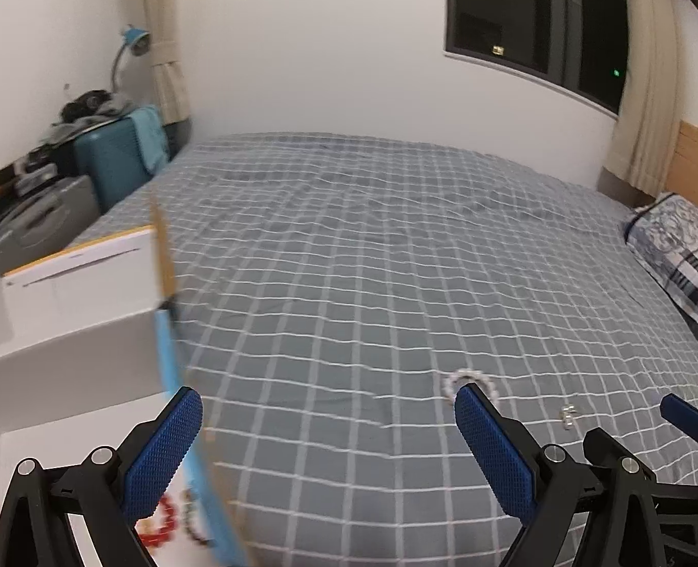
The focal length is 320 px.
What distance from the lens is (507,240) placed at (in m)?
0.698

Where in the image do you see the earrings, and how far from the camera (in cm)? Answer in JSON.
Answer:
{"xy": [569, 415], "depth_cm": 30.9}

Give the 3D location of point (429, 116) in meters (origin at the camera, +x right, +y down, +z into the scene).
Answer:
(0.297, -0.604, 0.995)

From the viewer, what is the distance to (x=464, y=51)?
833mm

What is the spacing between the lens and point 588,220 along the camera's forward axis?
2.726 ft

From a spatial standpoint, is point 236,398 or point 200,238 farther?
point 200,238

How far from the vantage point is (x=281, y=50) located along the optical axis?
34.76 inches

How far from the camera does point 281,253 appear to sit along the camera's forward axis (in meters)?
0.572

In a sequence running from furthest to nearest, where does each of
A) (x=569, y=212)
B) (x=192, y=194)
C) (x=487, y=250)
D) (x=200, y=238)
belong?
(x=569, y=212) → (x=192, y=194) → (x=487, y=250) → (x=200, y=238)

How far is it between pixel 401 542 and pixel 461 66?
49.13 inches

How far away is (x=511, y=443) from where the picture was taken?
0.228ft

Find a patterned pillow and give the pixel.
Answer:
[688, 269]

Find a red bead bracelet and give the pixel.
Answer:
(160, 523)

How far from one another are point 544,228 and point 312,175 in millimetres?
688

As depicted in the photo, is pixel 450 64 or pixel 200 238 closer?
pixel 200 238

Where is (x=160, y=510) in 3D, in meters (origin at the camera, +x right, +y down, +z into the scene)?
(-0.174, 0.211, 0.197)

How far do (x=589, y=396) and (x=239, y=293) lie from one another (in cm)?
55.0

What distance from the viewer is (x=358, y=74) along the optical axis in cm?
93.0

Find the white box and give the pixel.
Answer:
(48, 337)

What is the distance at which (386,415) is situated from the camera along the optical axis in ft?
1.039

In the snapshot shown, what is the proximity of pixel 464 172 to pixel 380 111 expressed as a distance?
1.220 feet
